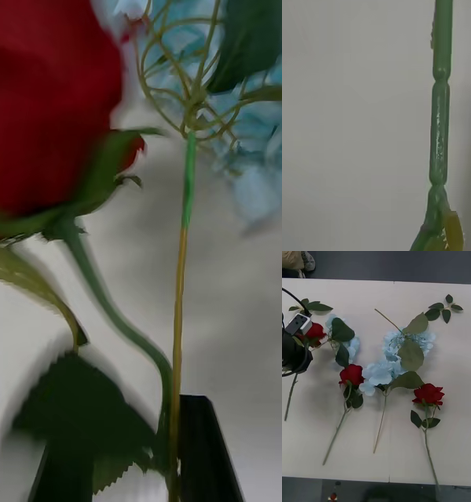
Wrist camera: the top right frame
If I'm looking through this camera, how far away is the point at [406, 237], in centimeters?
Approx. 30.2 cm
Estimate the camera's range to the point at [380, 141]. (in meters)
Approx. 0.285 m
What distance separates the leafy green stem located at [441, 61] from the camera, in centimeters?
Approx. 26.3 cm
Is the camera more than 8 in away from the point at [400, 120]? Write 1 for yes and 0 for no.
1
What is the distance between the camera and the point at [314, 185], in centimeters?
Approx. 30.3 cm
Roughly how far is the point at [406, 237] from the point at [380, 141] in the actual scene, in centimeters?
Approx. 9.9 cm
